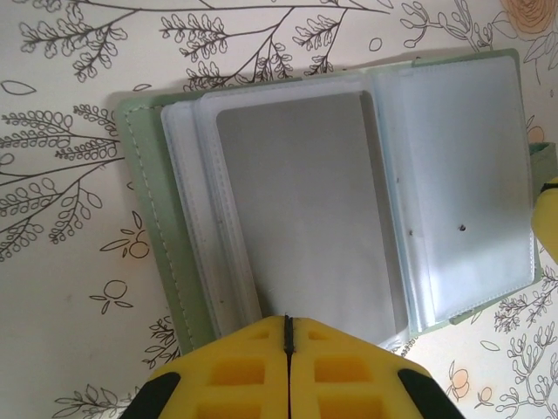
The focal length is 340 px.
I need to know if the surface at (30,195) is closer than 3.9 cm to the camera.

Nope

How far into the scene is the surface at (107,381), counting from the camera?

9.7 cm

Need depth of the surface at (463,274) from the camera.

13.4 cm

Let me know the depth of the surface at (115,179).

9.5 cm

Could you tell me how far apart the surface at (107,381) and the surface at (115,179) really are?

5.8 cm

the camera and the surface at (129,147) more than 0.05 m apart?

Yep

